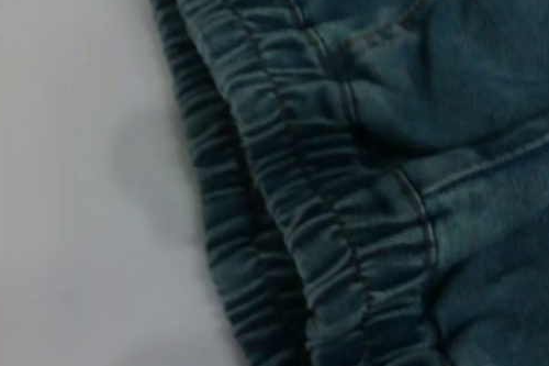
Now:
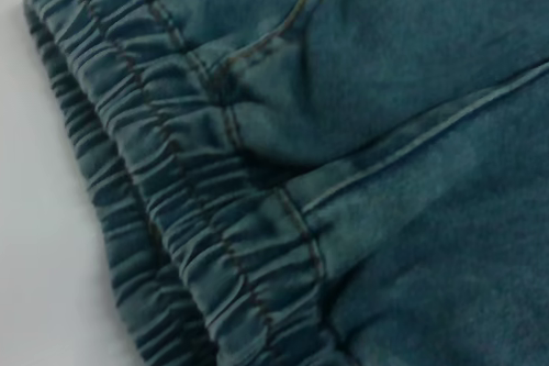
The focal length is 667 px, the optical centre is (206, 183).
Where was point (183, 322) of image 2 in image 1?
[278, 291]
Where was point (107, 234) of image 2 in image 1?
[205, 196]
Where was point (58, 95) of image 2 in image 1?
[171, 58]
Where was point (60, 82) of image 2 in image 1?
[174, 46]
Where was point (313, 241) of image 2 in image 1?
[429, 224]
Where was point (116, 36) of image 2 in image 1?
[237, 6]
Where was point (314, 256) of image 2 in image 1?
[428, 240]
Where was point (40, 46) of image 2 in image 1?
[158, 11]
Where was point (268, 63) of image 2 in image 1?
[387, 46]
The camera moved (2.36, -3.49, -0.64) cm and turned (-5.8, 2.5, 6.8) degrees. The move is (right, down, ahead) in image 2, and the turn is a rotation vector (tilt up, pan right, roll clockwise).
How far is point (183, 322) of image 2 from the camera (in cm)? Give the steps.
In image 1: (278, 291)
Lens distortion: small
With the camera's turn undone = (278, 291) rotated by (5.8, -2.5, -6.8) degrees = (256, 215)
Disparity in y = 215 - 322 = -107 px
Pixels from centre = 215 - 183 = 32 px
Depth = (focal length × move down - pixels from centre × move ahead) / disparity = (667 × (-3.49) - 32 × (-0.64)) / (-107) = (-2327.83 - (-20.48)) / (-107) = -2307.35 / (-107) = 21.6 cm
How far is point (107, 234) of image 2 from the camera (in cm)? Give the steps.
In image 1: (205, 196)
Lens distortion: small
With the camera's turn undone = (205, 196) rotated by (5.8, -2.5, -6.8) degrees = (173, 130)
Disparity in y = 130 - 234 = -104 px
Pixels from centre = 130 - 183 = -53 px
Depth = (focal length × move down - pixels from centre × move ahead) / disparity = (667 × (-3.49) - (-53) × (-0.64)) / (-104) = (-2327.83 - 33.92) / (-104) = -2361.75 / (-104) = 22.7 cm
